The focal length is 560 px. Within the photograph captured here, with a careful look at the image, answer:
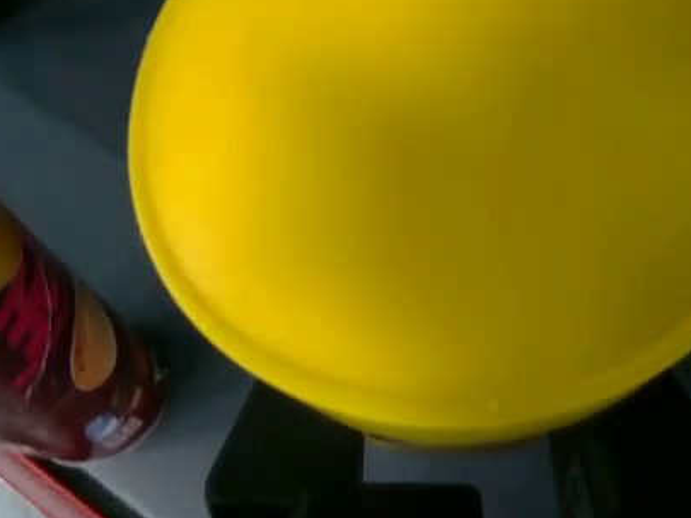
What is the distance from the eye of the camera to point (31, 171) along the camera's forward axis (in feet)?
1.16

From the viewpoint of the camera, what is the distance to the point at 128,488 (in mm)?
263

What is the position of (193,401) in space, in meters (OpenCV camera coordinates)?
(-0.072, 0.069, 0.279)

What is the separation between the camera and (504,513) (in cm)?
25.1

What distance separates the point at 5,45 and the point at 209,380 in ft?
0.95

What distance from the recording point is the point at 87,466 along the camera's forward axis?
26.9 cm

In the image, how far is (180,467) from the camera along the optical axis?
265 mm

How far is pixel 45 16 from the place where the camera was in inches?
16.34

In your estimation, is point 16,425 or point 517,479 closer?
point 16,425

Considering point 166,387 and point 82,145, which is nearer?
point 166,387

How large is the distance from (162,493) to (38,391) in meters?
0.09

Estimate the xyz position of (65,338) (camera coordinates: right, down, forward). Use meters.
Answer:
(-0.092, 0.026, 0.195)

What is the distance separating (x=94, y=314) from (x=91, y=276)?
0.11 m

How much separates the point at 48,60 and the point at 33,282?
28.0cm

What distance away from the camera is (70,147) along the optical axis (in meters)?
0.36

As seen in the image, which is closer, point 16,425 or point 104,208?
point 16,425

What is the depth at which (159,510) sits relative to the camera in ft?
0.84

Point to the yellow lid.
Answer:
(464,174)
